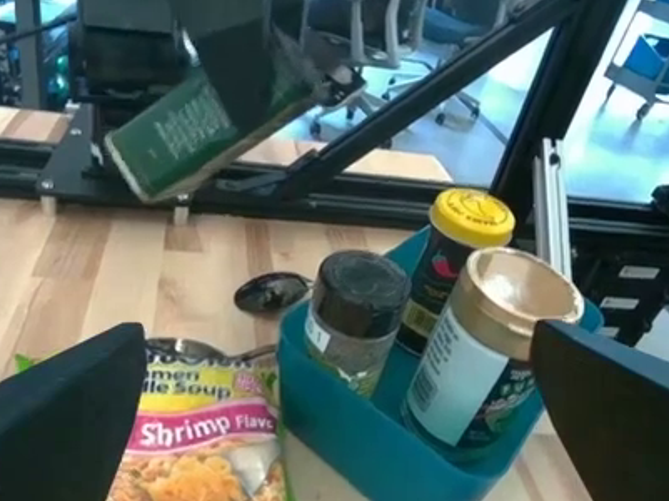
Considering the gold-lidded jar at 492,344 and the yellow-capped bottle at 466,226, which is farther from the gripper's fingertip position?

The yellow-capped bottle

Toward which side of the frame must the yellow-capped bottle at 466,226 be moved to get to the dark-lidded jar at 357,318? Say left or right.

Left

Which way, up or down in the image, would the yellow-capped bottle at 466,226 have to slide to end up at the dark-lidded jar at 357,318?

Down

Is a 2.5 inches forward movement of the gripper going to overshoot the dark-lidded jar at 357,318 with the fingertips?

No

